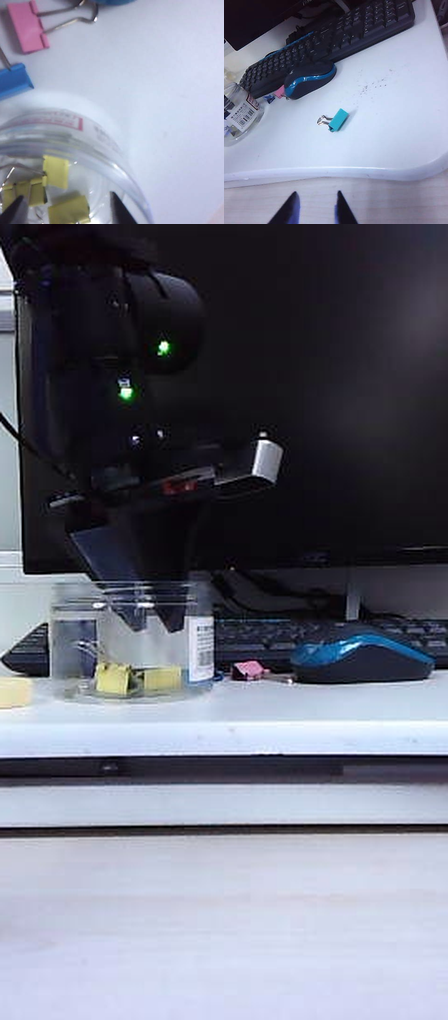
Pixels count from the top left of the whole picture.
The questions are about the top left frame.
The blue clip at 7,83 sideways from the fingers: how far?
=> Left by 3.6cm.
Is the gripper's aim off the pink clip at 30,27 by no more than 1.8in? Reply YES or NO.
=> NO.
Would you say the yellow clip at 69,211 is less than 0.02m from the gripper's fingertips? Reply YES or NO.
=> NO.
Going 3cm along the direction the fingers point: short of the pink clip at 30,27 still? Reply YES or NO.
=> YES.
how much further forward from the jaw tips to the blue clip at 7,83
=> Around 4.7cm.
